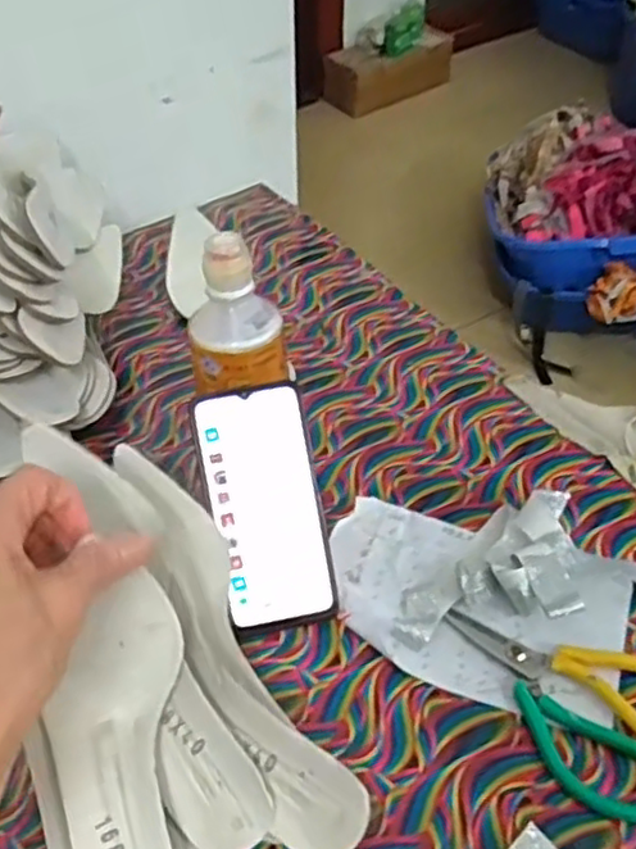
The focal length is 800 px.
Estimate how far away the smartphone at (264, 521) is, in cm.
52.7
